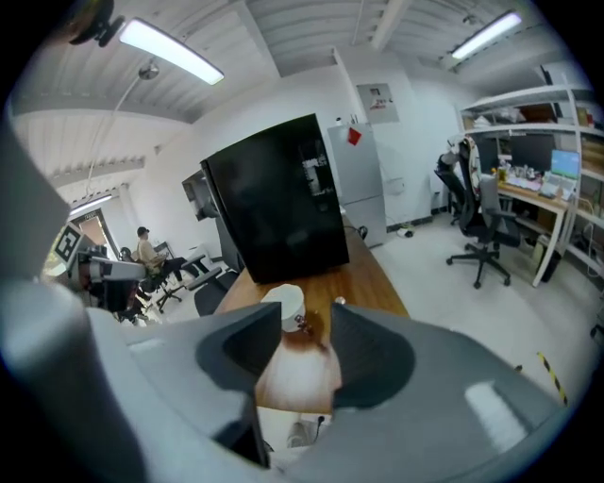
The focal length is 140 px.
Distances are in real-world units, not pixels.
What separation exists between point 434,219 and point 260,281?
2.698 meters

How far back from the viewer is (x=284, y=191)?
1.255 feet

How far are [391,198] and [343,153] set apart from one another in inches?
38.46

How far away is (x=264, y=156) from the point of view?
0.345 m

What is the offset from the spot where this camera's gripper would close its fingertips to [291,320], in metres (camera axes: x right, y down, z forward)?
(-0.020, 0.125, 0.167)

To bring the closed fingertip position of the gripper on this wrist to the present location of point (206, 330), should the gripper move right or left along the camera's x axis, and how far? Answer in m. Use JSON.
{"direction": "left", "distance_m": 0.036}

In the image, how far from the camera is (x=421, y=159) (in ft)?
5.018

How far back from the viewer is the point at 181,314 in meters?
1.524

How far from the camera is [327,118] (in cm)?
160.0

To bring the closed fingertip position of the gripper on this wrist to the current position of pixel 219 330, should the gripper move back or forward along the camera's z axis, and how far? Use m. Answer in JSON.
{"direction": "back", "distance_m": 0.055}

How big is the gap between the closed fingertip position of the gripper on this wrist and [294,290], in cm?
24.7

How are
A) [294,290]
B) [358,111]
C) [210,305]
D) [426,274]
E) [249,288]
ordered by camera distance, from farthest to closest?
[358,111] → [426,274] → [210,305] → [249,288] → [294,290]

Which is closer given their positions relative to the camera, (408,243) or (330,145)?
(330,145)

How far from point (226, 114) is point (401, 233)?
3202 mm

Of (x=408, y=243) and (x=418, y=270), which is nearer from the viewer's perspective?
(x=418, y=270)

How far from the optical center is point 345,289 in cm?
39.5

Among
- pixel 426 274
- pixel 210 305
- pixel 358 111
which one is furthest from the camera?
pixel 358 111

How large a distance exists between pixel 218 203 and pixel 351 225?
0.676 m

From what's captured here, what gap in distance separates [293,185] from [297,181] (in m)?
0.017

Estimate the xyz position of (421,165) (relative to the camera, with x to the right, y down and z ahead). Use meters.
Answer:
(1.672, -1.005, 1.559)

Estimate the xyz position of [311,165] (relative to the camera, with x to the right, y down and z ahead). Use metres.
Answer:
(0.020, -0.186, 0.352)

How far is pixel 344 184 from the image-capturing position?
1455mm

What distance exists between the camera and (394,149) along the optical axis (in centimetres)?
152.7

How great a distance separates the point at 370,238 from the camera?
1719 millimetres

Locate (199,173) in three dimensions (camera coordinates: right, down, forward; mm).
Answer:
(-1557, -937, 1734)

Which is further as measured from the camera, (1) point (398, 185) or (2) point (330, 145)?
(1) point (398, 185)

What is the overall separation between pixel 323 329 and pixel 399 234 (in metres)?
1.992
